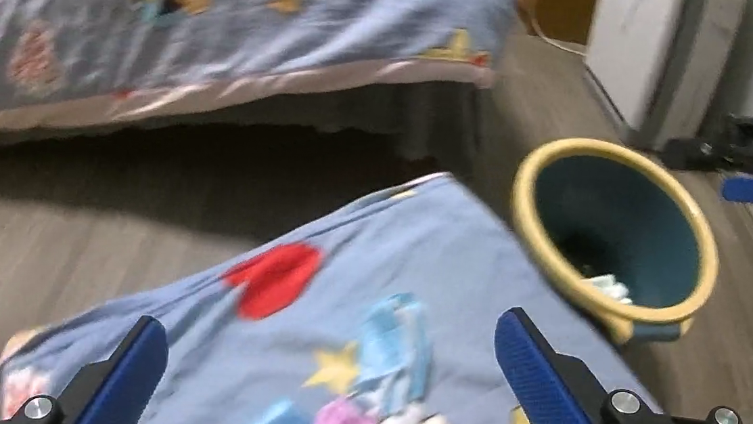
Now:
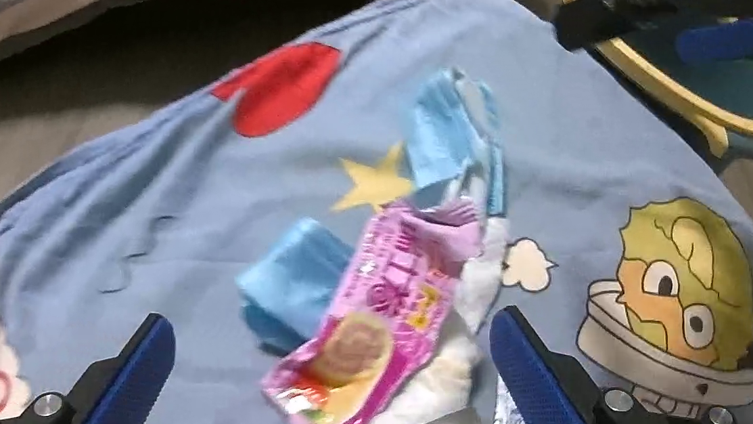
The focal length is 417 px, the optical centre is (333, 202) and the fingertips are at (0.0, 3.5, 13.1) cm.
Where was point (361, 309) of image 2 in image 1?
out of view
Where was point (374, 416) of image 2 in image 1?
out of view
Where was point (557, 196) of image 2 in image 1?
[467, 385]
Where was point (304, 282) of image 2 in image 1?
out of view
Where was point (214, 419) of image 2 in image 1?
out of view
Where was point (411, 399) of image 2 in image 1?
out of view
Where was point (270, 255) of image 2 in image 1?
[259, 422]
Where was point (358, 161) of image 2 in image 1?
[325, 349]
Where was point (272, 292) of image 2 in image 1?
out of view
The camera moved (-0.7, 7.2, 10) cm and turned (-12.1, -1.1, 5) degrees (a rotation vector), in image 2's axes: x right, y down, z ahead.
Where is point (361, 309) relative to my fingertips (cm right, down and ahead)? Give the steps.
Same point in image 1: out of view, so can't triangulate
Estimated depth ≈ 15.9 cm
Right of the camera = (x - centre x) × depth / focal length = (361 - 333) × 15.9 / 417 = 1.1 cm
Down from the camera = (y - centre y) × depth / focal length = (309 - 202) × 15.9 / 417 = 4.1 cm
Offset = (right, down, depth) - fingertips = (1.1, 4.1, 15.9) - (0.0, 3.5, 13.1) = (1.1, 0.6, 2.8) cm
Would closing now pinch that exact spot? no
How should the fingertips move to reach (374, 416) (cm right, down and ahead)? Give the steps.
Same point in image 1: out of view, so can't triangulate
Estimated depth ≈ 14.4 cm
Right of the camera ≈ 1.6 cm
Down from the camera ≈ 8.2 cm
Offset = (right, down, depth) - fingertips = (1.6, 8.2, 14.4) - (0.0, 3.5, 13.1) = (1.6, 4.7, 1.3) cm
Would closing now pinch that exact spot? no
